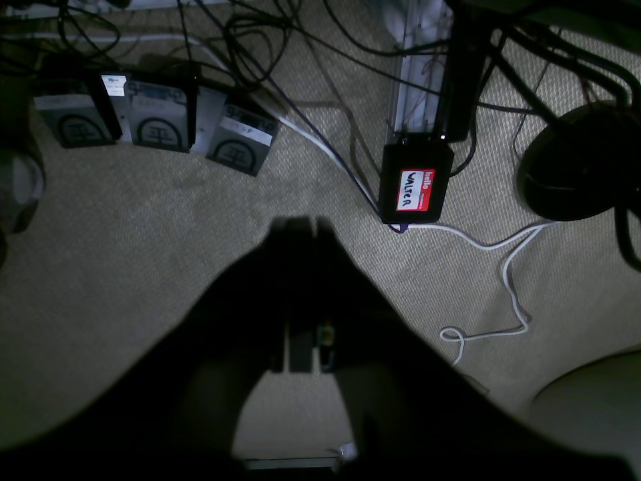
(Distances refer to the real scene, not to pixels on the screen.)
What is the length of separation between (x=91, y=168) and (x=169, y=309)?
39.1 centimetres

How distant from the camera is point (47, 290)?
2.631 ft

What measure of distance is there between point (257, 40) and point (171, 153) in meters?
0.240

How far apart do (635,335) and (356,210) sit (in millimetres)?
922

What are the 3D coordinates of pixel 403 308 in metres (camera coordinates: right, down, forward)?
(0.208, 0.174, 0.934)

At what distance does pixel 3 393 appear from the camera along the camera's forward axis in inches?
41.51

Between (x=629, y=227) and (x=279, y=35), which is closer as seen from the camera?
(x=279, y=35)

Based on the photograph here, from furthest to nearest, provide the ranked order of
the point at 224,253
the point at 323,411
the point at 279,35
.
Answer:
the point at 323,411 > the point at 224,253 > the point at 279,35

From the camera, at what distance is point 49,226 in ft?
2.284

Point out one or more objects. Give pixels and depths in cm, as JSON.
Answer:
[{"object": "red name tag", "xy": [414, 188], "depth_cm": 59.8}]

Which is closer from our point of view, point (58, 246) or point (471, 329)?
point (58, 246)

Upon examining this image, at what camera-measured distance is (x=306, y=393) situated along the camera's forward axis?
3.512 ft

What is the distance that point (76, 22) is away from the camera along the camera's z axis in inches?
19.23

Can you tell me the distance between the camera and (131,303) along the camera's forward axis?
85.0cm

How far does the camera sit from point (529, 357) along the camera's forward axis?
1.089m

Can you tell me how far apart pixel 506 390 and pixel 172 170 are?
3.898 ft

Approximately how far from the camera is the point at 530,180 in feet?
2.391

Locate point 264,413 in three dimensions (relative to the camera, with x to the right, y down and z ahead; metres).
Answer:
(-0.179, 0.546, 1.131)
